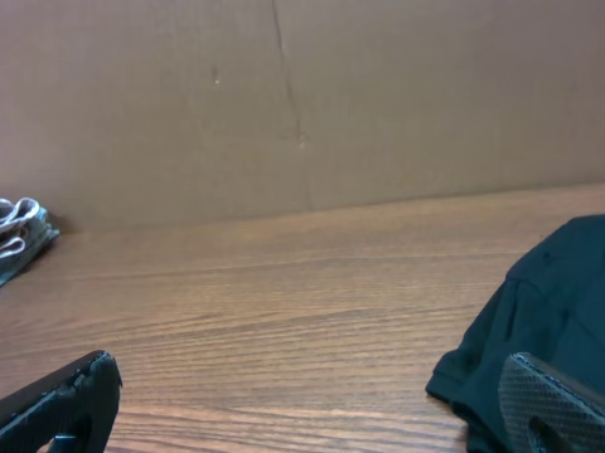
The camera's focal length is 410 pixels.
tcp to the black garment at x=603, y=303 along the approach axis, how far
The black garment at x=603, y=303: 19.2 cm.
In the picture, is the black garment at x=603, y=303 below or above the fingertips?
The black garment at x=603, y=303 appears above the fingertips in the picture.
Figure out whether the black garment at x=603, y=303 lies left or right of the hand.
Right, that's it.
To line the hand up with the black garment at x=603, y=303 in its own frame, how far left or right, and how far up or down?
It's 22.8 cm right and 11.6 cm down in the gripper's frame.
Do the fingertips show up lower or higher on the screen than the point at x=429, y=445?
In the picture, the fingertips appear higher than the point at x=429, y=445.
